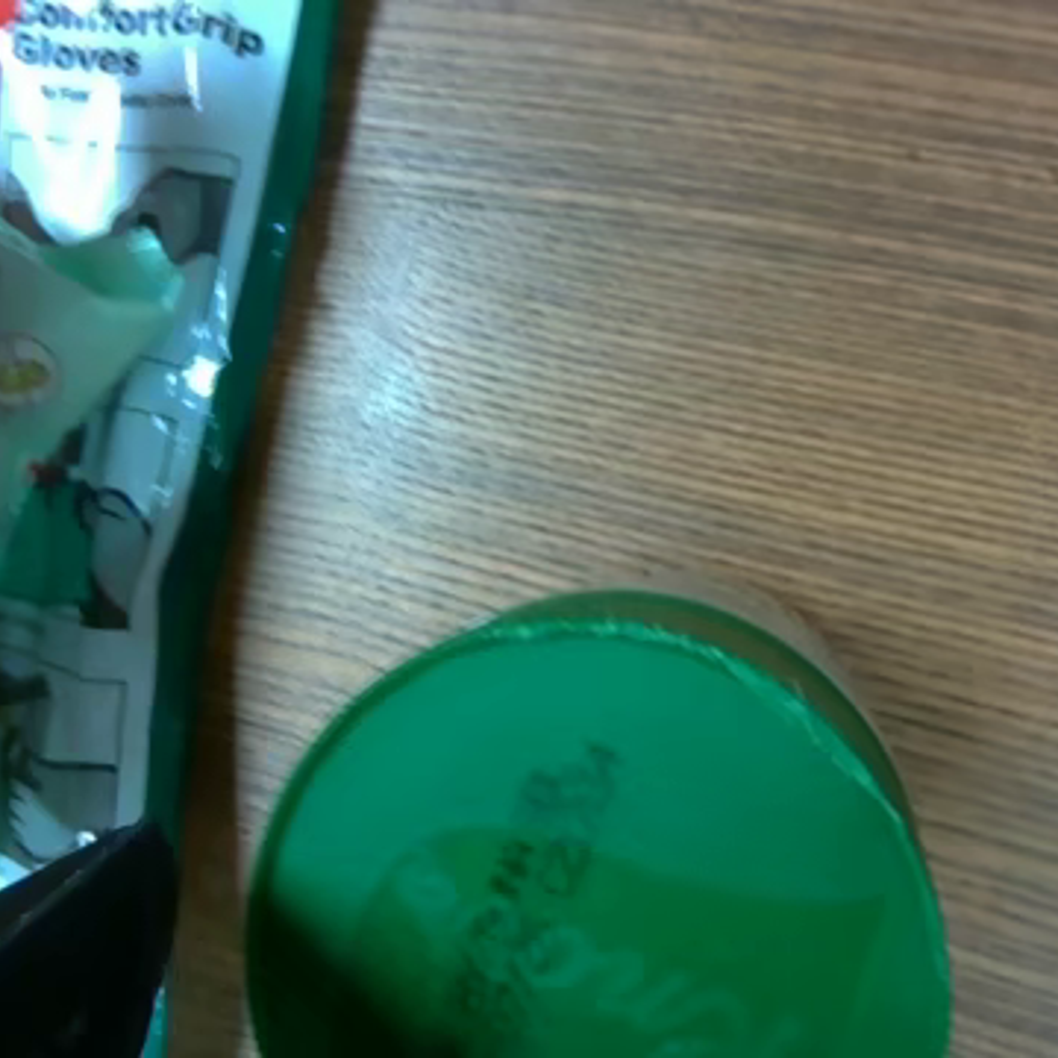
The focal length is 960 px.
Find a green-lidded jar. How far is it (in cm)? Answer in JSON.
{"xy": [595, 856], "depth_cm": 8.2}
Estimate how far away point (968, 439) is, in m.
0.161
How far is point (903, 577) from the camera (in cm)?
16.2
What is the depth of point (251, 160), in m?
0.168
